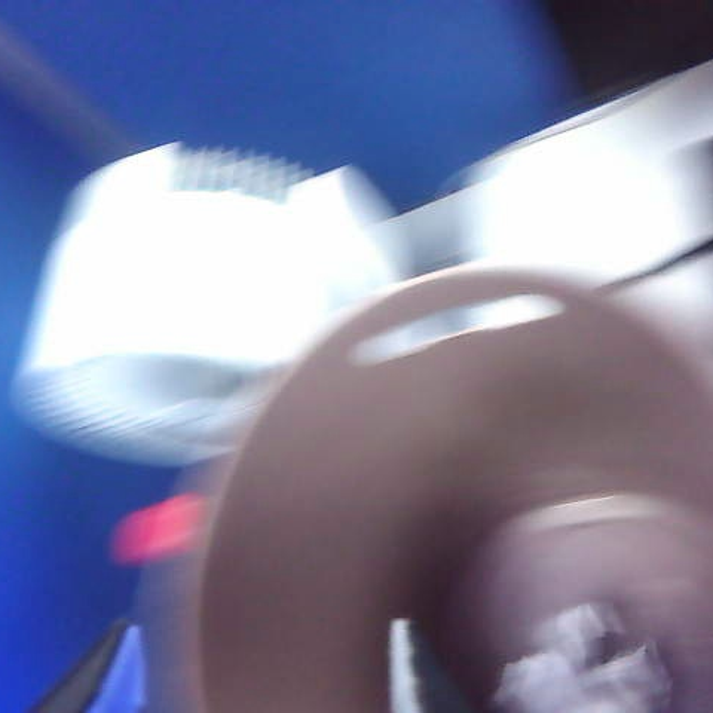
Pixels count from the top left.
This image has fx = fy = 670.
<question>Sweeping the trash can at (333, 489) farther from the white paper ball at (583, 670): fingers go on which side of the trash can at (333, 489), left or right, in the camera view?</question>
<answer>Right</answer>
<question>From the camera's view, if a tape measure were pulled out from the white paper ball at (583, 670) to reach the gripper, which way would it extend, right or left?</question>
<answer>Left</answer>
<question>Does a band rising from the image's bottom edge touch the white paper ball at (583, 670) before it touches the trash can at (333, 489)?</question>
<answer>Yes</answer>
